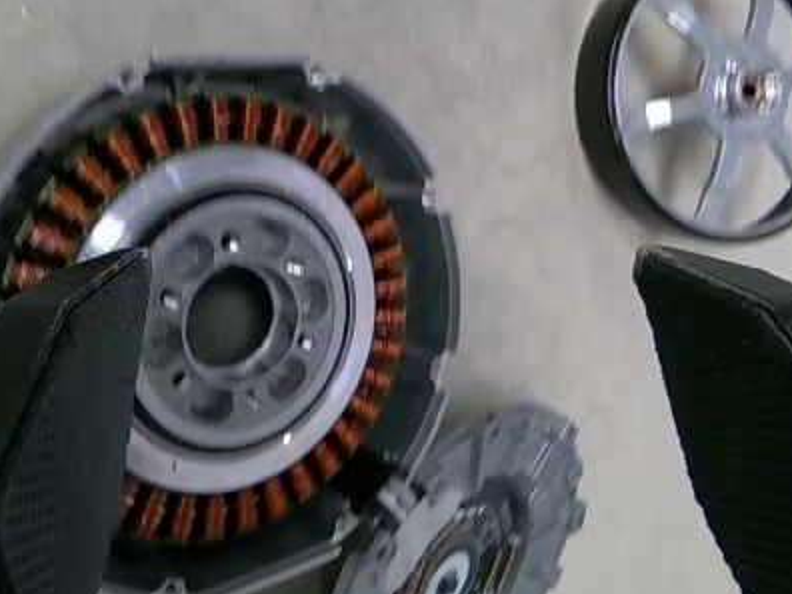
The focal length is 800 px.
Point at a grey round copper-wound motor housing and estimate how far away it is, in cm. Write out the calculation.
Position in the image: (207, 331)
Endpoints: (66, 102), (362, 510)
Apparent size = sqrt((362 - 66)^2 + (510 - 102)^2) = 504 px
True size ≈ 8.9 cm
Depth = focal length * true size / apparent size = 800 * 8.9 / 504 = 14.1 cm
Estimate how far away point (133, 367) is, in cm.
9.5
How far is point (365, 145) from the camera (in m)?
0.148
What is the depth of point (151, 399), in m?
0.125
